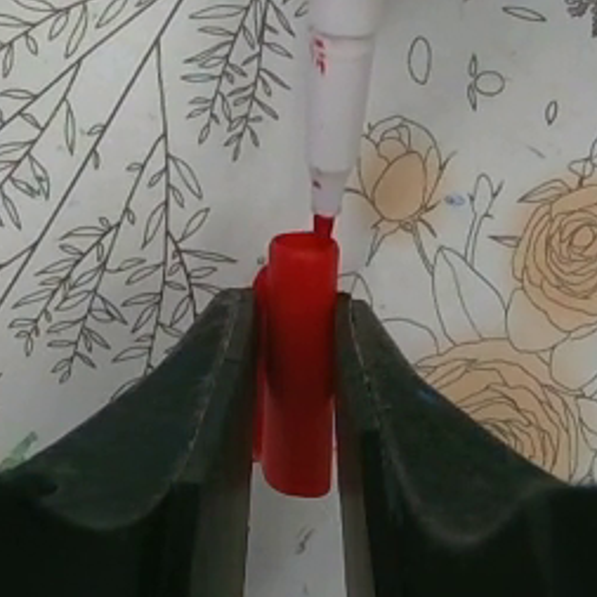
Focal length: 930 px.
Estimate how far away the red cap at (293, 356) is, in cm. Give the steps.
Real size ≈ 4.2 cm
Opposite edges: (289, 493), (298, 232)
Size in the image = √((298 − 289)² + (493 − 232)²) = 261 px
Distance = focal length × real size / size in the image = 930 × 4.2 / 261 = 15.0 cm
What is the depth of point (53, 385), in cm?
16.7
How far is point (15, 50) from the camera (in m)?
0.16
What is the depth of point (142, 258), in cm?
16.7
